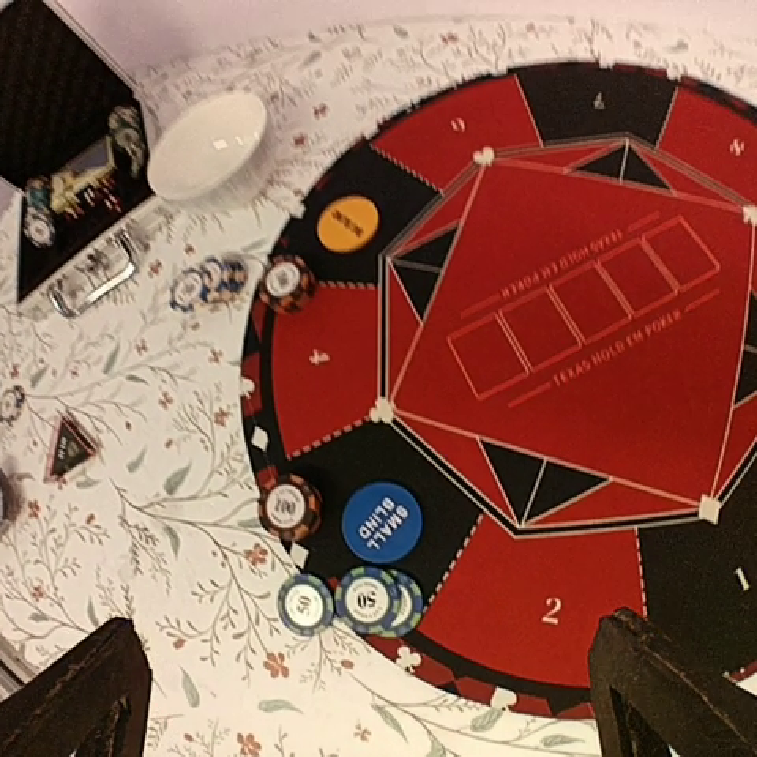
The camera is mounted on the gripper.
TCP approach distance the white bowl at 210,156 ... 0.418 m
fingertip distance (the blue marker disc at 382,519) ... 0.217 m
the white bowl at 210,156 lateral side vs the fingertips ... left
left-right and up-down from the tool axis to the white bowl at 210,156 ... left 0.134 m and up 0.076 m
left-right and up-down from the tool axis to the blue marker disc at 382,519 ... right 0.011 m and down 0.120 m
